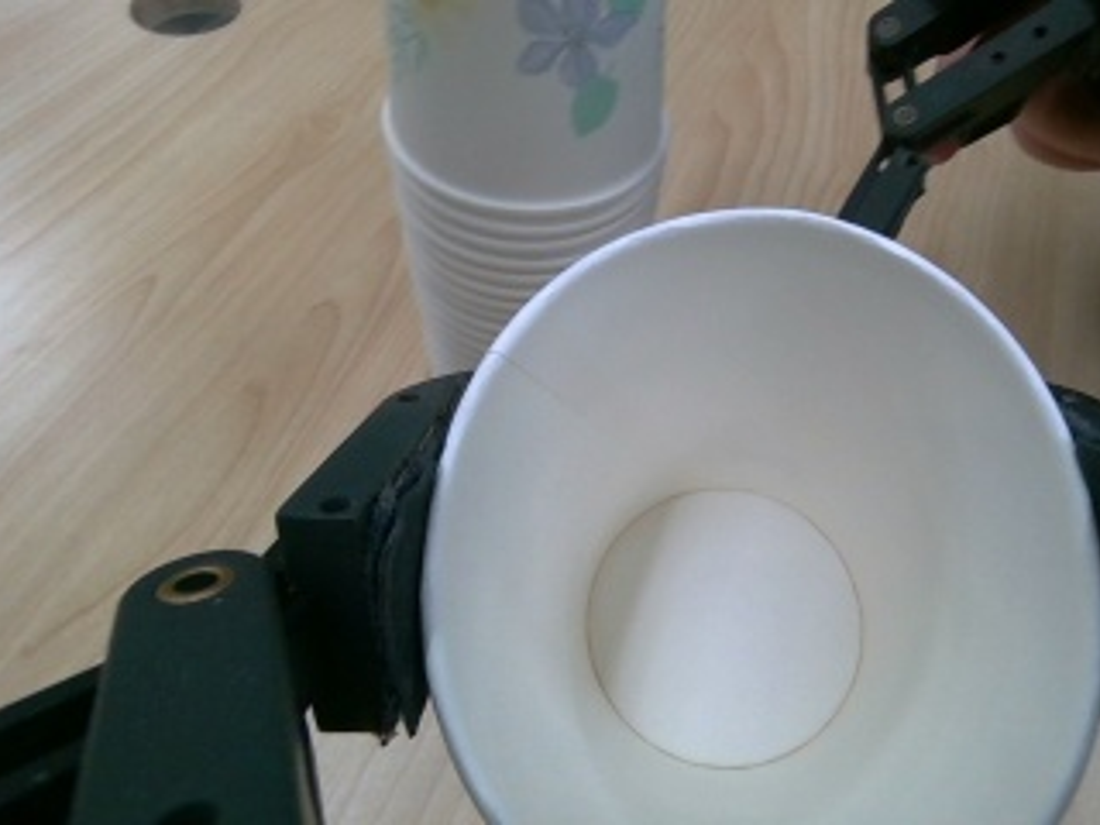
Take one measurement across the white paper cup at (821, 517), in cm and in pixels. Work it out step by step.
Actual size ~ 6.7 cm
Opposite edges: (434, 517), (1087, 517)
Size in pixels = 1087 - 434 = 653 px
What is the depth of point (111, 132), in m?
0.31
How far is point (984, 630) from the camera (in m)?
0.08
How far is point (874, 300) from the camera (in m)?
0.09
